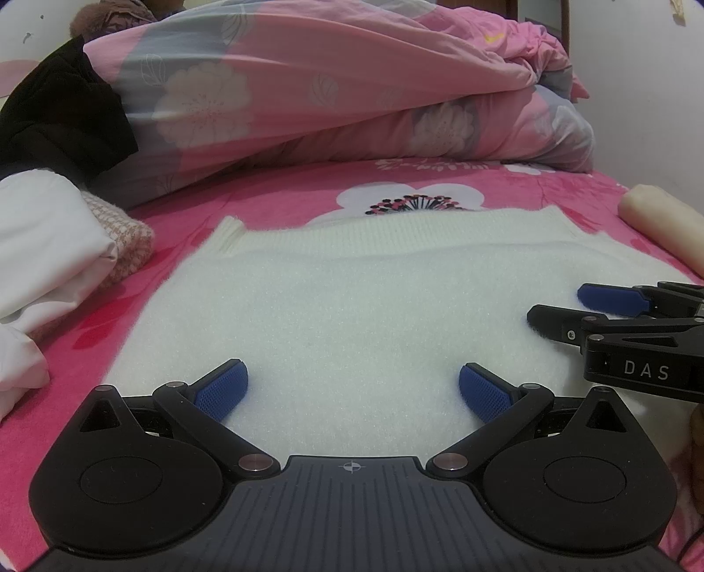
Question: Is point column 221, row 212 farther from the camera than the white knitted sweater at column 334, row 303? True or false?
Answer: true

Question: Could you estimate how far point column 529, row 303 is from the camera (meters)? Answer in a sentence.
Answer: From the viewpoint of this photo, point column 529, row 303 is 0.174 m away.

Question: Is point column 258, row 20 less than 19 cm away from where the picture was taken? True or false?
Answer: false

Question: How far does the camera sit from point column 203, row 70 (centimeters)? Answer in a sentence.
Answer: The distance between the lens and point column 203, row 70 is 28.8 cm.

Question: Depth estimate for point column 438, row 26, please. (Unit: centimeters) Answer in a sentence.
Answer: The depth of point column 438, row 26 is 36.5 cm.

